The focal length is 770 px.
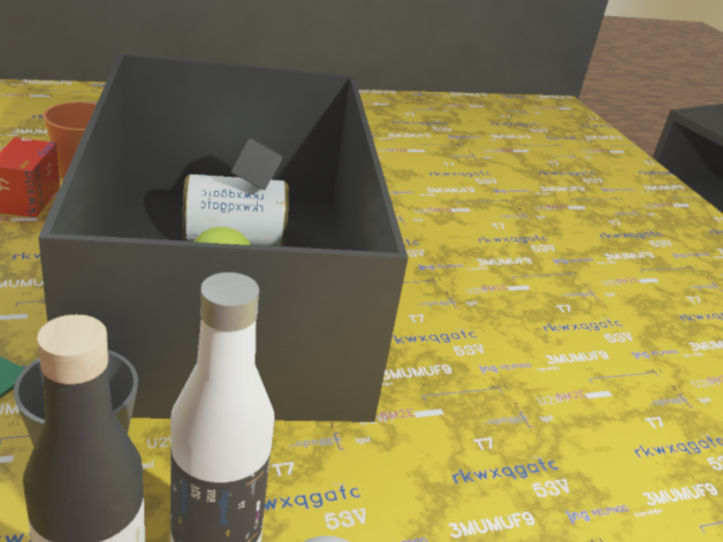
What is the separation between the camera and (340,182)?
912mm

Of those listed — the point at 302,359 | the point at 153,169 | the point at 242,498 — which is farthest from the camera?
the point at 153,169

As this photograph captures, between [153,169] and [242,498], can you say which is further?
[153,169]

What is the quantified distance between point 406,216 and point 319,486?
453mm

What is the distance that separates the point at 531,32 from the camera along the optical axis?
53.36 inches

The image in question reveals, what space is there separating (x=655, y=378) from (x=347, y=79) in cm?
46.2

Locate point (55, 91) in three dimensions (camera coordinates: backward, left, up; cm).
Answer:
(-114.5, 45.3, 26.6)

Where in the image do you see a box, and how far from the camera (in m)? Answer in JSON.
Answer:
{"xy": [23, 177], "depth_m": 0.829}

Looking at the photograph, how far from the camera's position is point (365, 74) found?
1313 millimetres

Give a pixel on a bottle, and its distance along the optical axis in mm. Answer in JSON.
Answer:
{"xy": [220, 448], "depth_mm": 433}

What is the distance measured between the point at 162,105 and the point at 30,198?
6.95 inches

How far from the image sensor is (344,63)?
4.238 feet

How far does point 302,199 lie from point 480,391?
0.365 m

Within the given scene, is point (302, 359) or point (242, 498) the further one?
point (302, 359)

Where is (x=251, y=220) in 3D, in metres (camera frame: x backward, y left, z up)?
(-0.818, 0.116, 0.054)

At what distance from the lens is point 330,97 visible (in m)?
0.889

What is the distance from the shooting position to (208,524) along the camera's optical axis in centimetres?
46.7

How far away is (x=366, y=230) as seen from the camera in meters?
0.719

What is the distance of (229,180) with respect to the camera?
0.830 meters
